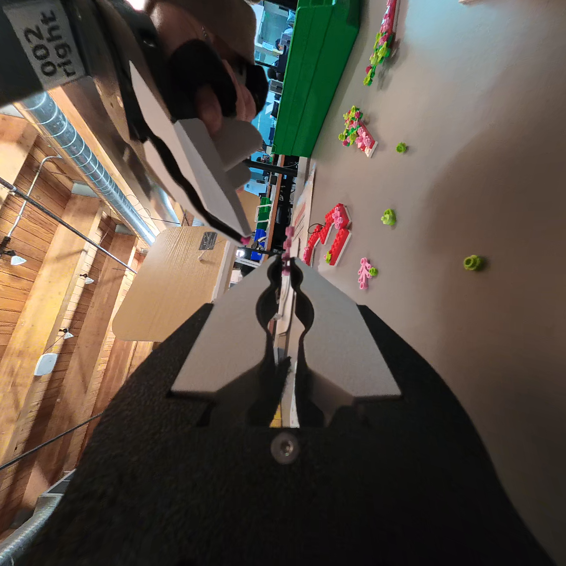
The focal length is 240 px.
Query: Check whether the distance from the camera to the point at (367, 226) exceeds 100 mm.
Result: yes
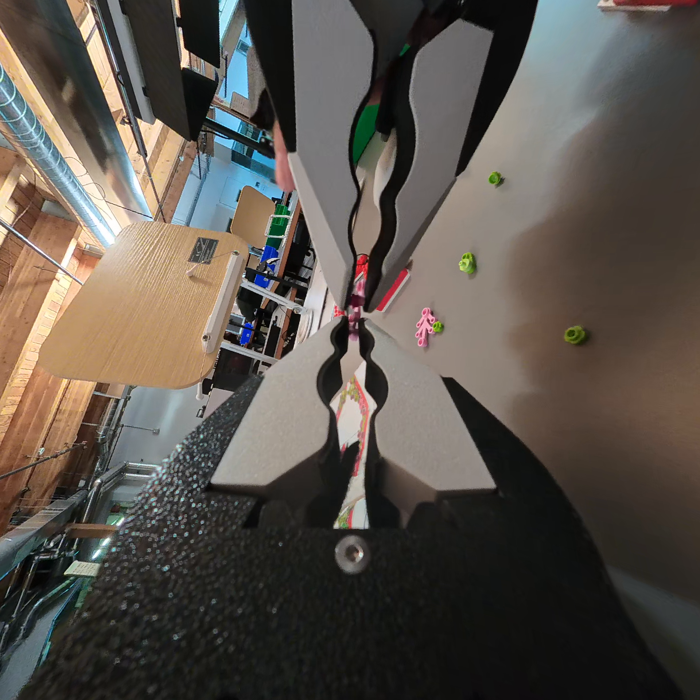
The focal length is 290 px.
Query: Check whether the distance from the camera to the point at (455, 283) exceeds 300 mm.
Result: no
